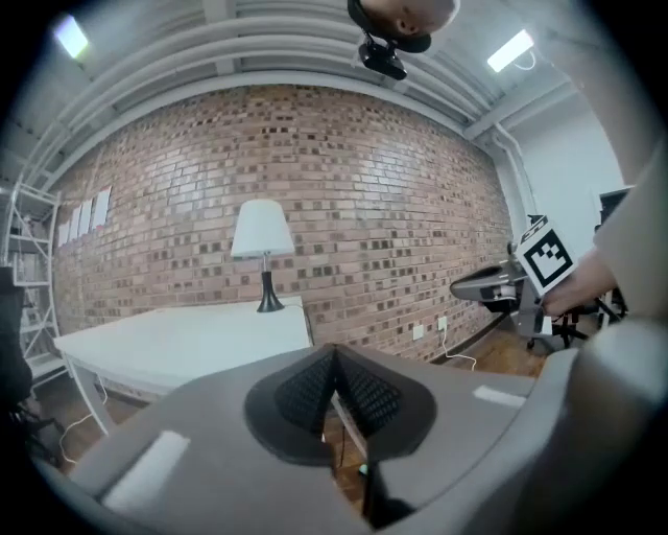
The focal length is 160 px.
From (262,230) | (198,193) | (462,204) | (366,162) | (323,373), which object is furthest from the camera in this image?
(462,204)

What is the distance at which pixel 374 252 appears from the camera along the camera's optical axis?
0.898m

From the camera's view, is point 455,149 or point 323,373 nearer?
point 323,373

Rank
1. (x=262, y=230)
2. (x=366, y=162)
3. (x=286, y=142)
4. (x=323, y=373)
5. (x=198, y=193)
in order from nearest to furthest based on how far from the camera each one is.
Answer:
(x=323, y=373)
(x=262, y=230)
(x=198, y=193)
(x=286, y=142)
(x=366, y=162)

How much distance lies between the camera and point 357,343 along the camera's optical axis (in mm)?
848

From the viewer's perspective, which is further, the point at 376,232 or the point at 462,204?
the point at 462,204

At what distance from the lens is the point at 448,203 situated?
43.61 inches

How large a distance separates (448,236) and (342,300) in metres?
0.991

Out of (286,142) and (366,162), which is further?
(366,162)

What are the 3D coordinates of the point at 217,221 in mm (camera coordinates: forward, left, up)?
(691, 596, 235)

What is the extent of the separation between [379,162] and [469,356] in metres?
1.711

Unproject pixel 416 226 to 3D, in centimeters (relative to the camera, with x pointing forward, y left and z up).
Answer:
(99.4, -57.8, 27.7)

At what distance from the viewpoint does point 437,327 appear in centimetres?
101.5

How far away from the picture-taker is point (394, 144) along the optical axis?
993 millimetres

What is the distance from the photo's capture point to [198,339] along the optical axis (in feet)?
0.901

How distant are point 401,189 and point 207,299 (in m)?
1.346

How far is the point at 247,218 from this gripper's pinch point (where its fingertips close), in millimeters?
474

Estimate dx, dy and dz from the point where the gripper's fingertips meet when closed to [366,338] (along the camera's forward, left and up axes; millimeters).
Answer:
(755, -189, -367)

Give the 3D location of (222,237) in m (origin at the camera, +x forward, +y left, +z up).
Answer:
(0.697, 0.558, 0.145)

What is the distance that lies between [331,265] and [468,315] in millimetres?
1331

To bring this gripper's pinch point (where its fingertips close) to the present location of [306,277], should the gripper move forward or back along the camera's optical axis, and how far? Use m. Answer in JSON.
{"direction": "forward", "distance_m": 0.686}

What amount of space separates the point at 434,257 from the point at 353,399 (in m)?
1.201

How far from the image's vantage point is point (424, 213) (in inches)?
40.17

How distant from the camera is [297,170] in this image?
0.802m

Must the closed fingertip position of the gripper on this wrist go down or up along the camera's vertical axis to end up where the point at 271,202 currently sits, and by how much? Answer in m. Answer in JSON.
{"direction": "up", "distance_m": 0.264}

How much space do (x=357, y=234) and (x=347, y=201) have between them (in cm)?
20.5

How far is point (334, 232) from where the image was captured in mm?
843
